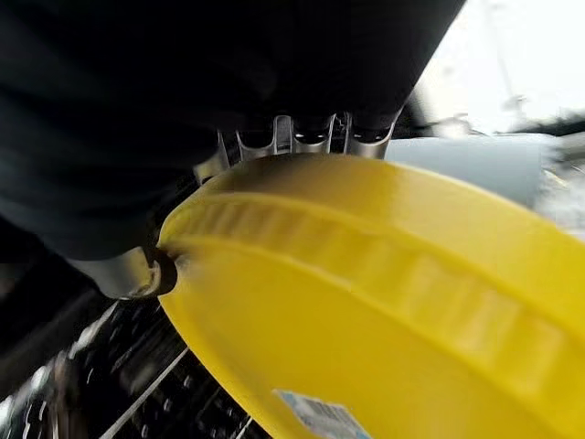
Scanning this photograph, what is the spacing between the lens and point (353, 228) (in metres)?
0.064

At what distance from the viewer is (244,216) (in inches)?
3.13

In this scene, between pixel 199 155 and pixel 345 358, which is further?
pixel 345 358

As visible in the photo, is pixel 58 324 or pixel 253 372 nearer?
pixel 58 324

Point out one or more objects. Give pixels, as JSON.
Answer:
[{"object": "round yellow plastic plate", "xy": [384, 301]}, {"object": "small pale sticker", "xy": [314, 417]}]

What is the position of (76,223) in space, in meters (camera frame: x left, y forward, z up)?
(0.050, 0.072, 0.003)

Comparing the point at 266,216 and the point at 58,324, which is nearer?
the point at 266,216

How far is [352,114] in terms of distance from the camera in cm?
10.0

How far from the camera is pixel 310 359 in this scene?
0.171 meters

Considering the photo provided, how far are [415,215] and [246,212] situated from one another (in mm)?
42

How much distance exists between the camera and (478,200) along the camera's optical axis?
64 millimetres

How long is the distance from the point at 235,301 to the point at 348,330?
0.059 meters

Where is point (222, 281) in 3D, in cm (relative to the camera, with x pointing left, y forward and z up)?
(2.7, 13.8, -2.2)

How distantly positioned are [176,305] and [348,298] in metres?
0.104

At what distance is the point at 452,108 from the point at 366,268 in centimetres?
56.9

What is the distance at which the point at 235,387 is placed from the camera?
21.3cm

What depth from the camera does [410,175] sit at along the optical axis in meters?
0.071

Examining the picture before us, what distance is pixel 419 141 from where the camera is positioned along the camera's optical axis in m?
0.233
